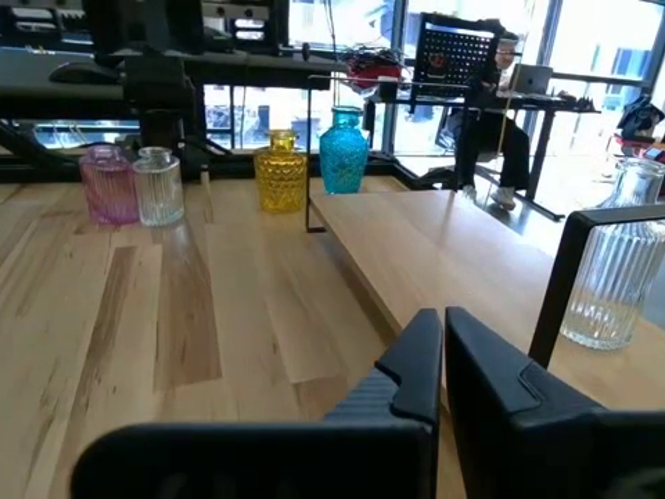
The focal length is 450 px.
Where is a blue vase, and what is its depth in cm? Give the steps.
Location: (342, 143)
Edge pixels: (320, 150), (367, 150)
Size in the image = 367 − 320 = 47 px
Real size ≈ 6.7 cm
Distance = focal length × real size / size in the image = 450 × 6.7 / 47 = 64.1 cm
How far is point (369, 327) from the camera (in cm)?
39.0
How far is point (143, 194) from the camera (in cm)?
51.1
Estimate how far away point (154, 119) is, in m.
0.609
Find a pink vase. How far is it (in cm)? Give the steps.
Location: (105, 168)
Edge pixels: (104, 146), (113, 223)
Size in the image = √((113 − 104)² + (223 − 146)²) = 78 px
Real size ≈ 8.7 cm
Distance = focal length × real size / size in the image = 450 × 8.7 / 78 = 50.2 cm
